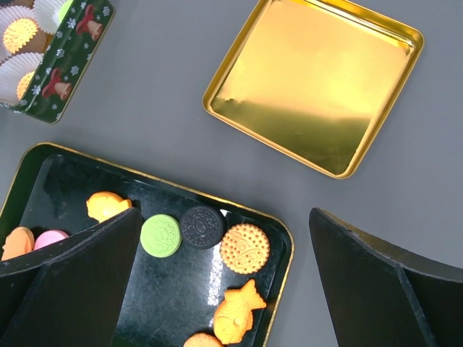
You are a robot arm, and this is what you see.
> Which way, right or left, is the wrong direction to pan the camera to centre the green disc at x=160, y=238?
right
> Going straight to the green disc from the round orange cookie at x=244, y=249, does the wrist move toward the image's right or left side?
left
